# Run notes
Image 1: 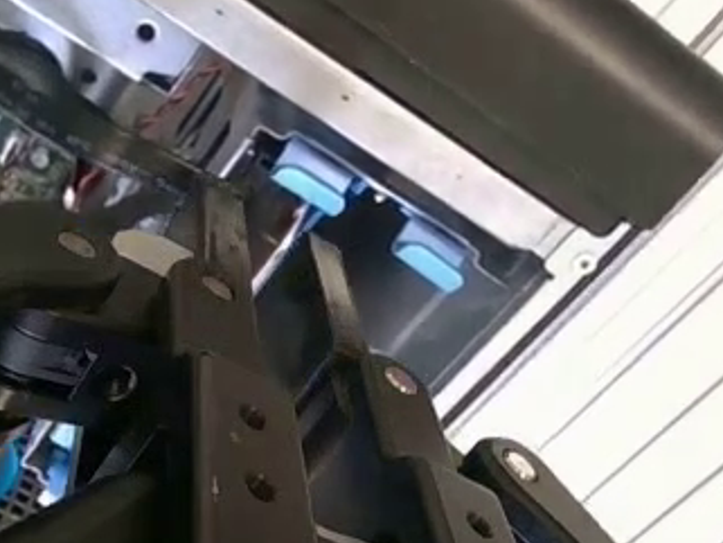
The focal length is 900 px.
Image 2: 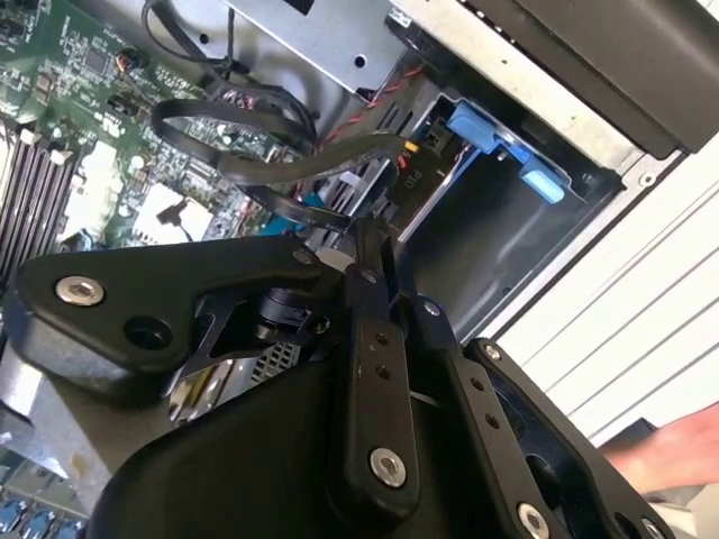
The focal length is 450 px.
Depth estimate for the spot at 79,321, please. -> 6.6 cm
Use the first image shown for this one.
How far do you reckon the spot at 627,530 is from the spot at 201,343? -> 39.5 cm
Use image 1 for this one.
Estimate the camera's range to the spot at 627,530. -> 45.4 cm
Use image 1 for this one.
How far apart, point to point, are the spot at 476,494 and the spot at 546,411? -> 32.0 cm
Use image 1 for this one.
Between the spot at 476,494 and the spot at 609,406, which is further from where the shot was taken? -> the spot at 609,406
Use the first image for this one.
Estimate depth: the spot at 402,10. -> 16.3 cm
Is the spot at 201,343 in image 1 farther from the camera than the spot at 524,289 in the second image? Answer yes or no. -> no
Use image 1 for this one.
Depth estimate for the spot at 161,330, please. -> 11.0 cm
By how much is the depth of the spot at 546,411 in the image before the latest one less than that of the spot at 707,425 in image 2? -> 11.6 cm
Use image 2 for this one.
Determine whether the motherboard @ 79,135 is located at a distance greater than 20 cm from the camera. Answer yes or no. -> yes
